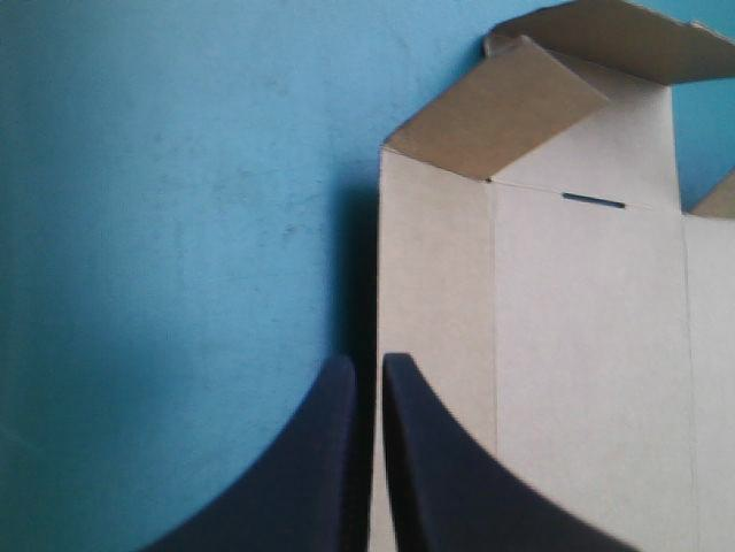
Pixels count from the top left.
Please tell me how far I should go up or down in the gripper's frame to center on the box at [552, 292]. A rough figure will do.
down: 0.09 metres

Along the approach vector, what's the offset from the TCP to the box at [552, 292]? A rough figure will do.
about 0.24 metres

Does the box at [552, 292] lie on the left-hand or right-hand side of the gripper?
right

